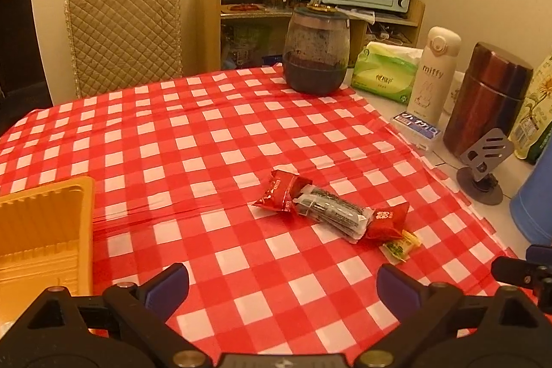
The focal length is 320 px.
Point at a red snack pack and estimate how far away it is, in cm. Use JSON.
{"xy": [285, 186], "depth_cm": 35.6}
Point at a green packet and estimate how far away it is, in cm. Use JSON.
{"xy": [385, 70], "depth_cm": 60.7}
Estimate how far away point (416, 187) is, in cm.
41.5
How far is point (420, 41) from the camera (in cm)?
123.7
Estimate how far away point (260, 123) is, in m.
0.501
